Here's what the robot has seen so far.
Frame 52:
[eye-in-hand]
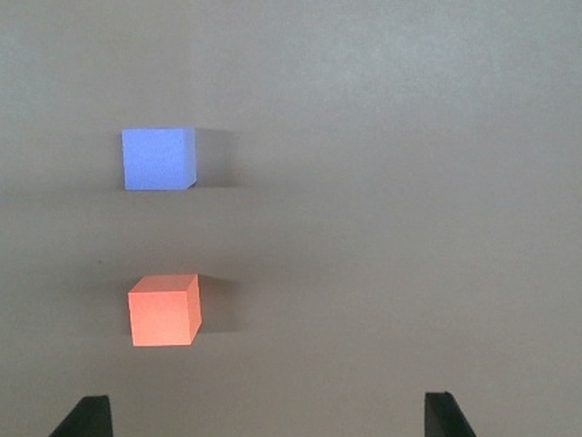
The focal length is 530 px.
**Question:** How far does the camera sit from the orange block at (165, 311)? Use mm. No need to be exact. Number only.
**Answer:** 556

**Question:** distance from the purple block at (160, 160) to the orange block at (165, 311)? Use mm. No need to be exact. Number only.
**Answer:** 157

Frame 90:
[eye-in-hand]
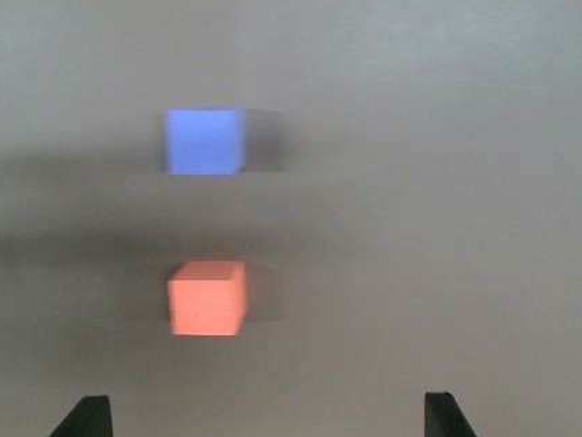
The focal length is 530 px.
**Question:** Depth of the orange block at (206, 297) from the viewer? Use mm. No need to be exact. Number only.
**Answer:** 535

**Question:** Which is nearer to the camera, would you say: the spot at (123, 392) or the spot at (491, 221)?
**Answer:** spot at (491, 221)

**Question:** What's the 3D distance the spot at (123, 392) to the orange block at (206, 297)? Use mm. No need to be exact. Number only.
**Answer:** 207

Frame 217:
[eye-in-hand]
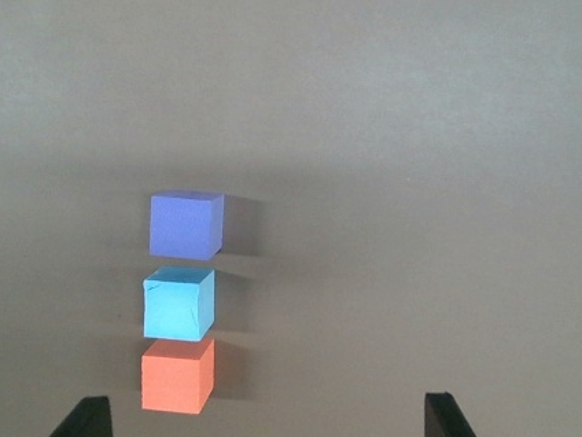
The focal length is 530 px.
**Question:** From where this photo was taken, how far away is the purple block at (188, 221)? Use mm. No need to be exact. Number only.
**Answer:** 518

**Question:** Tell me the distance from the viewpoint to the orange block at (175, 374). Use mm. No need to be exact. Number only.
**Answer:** 551

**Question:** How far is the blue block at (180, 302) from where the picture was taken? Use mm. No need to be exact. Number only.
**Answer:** 535

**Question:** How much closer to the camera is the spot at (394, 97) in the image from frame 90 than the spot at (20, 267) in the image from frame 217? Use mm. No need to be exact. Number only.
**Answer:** 94

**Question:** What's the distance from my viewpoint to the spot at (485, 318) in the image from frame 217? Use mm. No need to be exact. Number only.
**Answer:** 561

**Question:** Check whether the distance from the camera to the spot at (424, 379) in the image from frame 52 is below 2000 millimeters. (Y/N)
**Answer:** Y.

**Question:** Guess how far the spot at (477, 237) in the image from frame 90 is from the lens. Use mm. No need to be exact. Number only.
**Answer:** 552

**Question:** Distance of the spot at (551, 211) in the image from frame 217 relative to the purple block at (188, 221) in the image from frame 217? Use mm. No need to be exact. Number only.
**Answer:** 364

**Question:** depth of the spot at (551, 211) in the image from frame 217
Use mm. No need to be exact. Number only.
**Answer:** 533

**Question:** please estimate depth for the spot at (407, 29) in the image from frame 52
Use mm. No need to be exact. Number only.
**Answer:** 543

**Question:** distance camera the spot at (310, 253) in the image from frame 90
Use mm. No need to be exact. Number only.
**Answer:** 574

